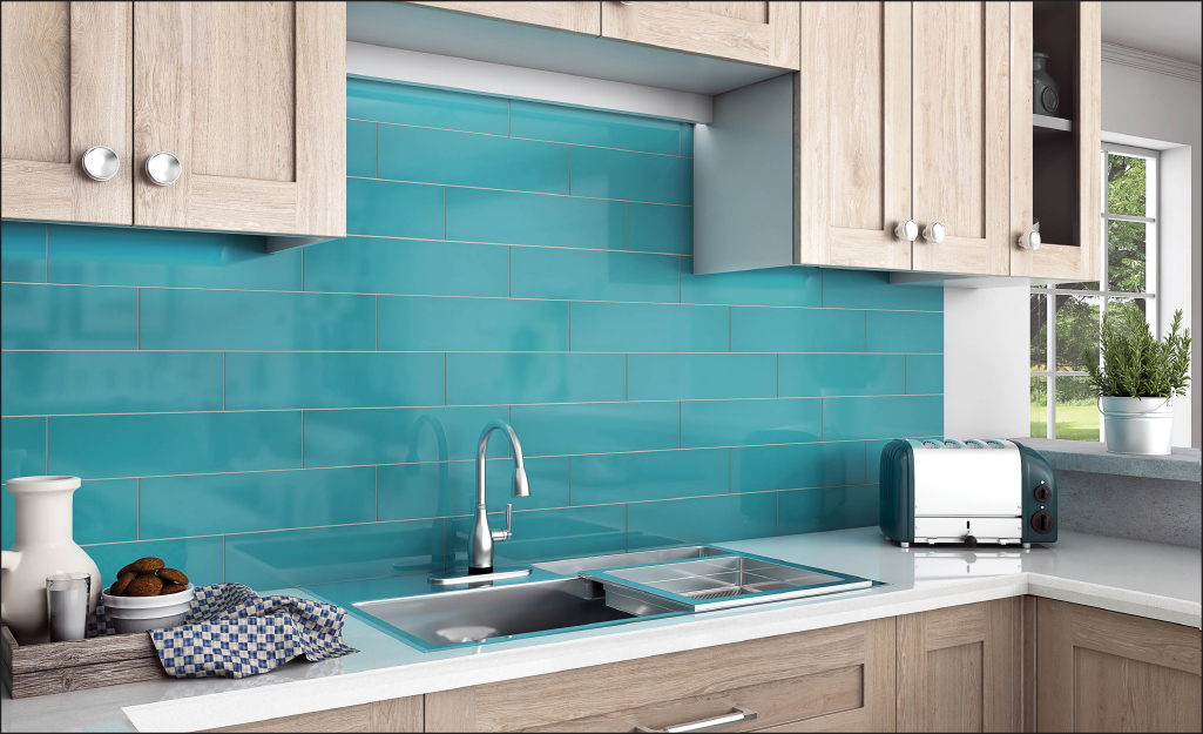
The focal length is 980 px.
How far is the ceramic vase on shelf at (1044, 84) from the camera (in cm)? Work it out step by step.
Endpoints: (1045, 53), (1045, 115)
Physical size: about 15.4 cm
Apparent size = 115 - 53 = 62 px
Depth = focal length * physical size / apparent size = 980 * 15.4 / 62 = 243.4 cm
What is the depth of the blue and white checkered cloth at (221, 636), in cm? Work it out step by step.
Endpoints: (87, 629), (342, 629)
Physical size: about 35.1 cm
Apparent size = 342 - 87 = 255 px
Depth = focal length * physical size / apparent size = 980 * 35.1 / 255 = 134.9 cm
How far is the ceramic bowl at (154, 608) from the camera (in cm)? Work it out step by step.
Endpoints: (103, 605), (193, 598)
Physical size: about 12.7 cm
Apparent size = sqrt((193 - 103)^2 + (605 - 598)^2) = 90 px
Depth = focal length * physical size / apparent size = 980 * 12.7 / 90 = 138.3 cm
